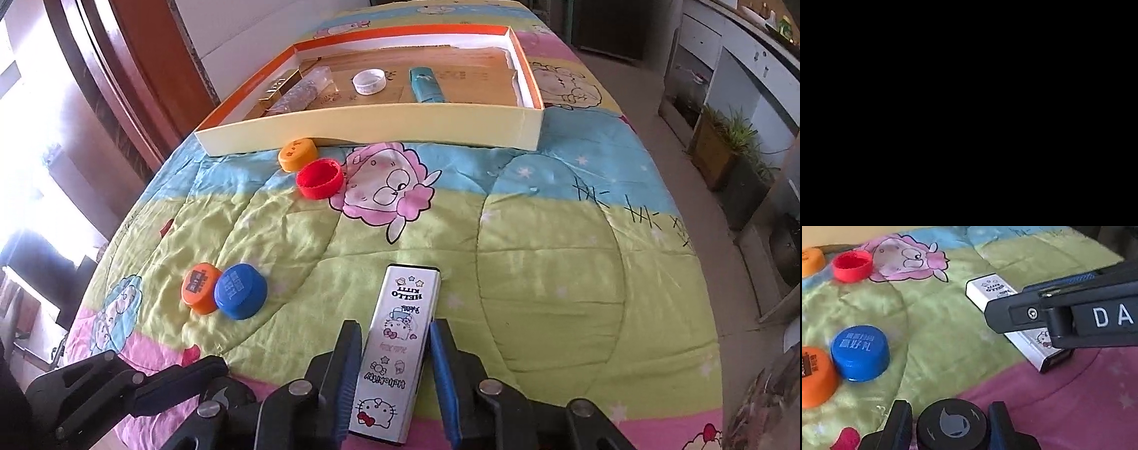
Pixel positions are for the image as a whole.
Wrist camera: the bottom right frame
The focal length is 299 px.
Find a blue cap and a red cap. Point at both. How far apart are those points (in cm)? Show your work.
Blue cap: at (860, 351), depth ≈ 13.6 cm
Red cap: at (852, 266), depth ≈ 20.9 cm
Difference in the image plane ≈ 6.6 cm
Depth difference = 20.9 − 13.6 = 7.3 cm
Distance = √(difference in the image plane² + depth difference²) = √(6.6² + 7.3²) = 9.8 cm
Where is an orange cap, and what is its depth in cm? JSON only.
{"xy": [807, 375], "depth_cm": 12.4}
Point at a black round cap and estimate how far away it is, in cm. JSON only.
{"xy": [951, 439], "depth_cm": 10.6}
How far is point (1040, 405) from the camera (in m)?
0.132
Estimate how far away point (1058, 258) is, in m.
0.246
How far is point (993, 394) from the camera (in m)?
0.137
